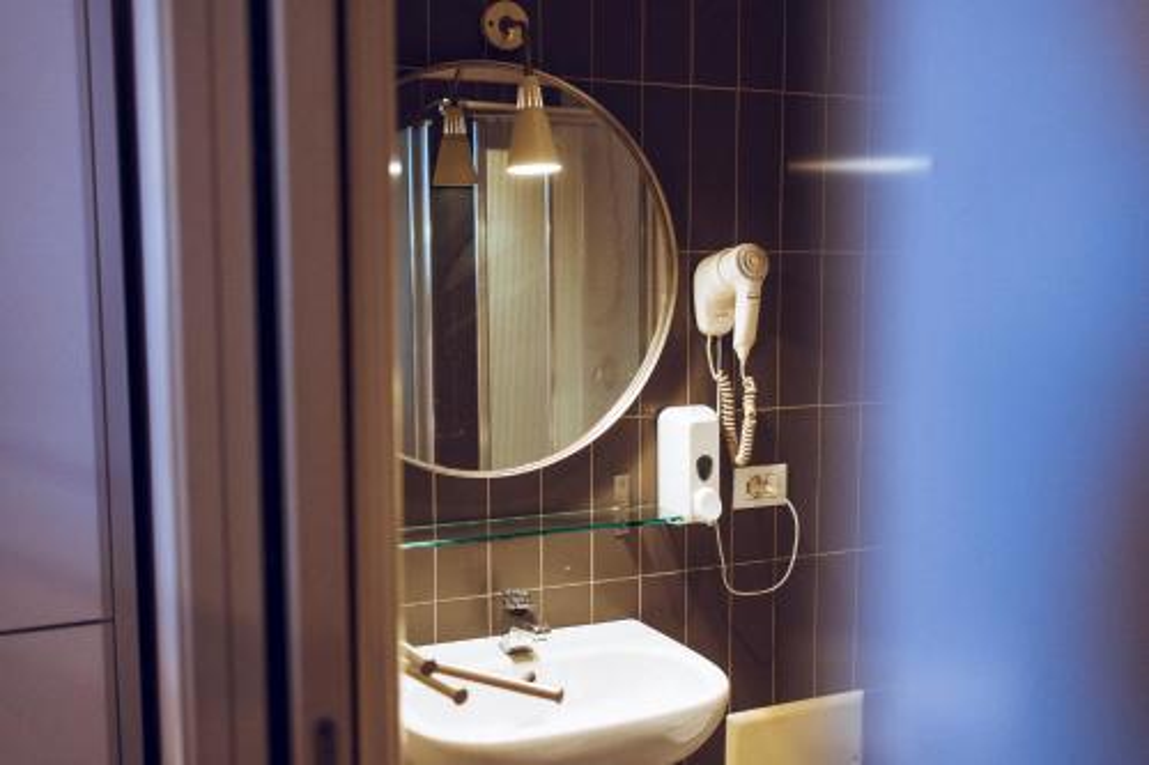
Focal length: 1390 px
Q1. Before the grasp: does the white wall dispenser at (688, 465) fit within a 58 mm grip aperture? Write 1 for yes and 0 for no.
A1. 0

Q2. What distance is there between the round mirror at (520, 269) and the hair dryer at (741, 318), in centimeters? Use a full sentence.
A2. The hair dryer at (741, 318) lies at a distance from the round mirror at (520, 269) of about 32.1 cm.

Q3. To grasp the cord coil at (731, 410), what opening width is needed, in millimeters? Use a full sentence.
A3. From the image, the width of the cord coil at (731, 410) is estimated at 60 mm.

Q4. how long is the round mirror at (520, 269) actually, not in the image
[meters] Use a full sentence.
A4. The true length of the round mirror at (520, 269), not its pixel size, is 0.563 m.

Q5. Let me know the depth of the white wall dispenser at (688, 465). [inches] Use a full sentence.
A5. Relative to the camera, the white wall dispenser at (688, 465) sits at a depth of 77.6 in.

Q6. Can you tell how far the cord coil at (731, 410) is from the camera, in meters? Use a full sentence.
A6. In camera coordinates, the cord coil at (731, 410) has a depth of 2.044 m.

